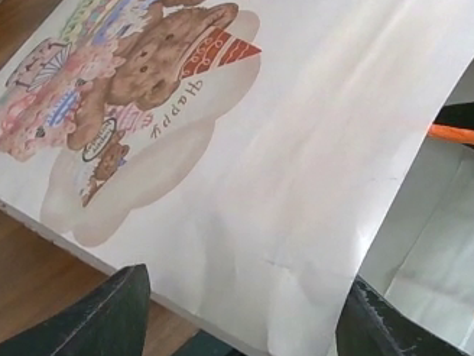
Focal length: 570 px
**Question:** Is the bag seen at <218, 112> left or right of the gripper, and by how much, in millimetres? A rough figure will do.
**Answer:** left: 8mm

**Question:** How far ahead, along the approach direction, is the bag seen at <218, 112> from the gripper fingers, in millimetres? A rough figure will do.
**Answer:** 60mm

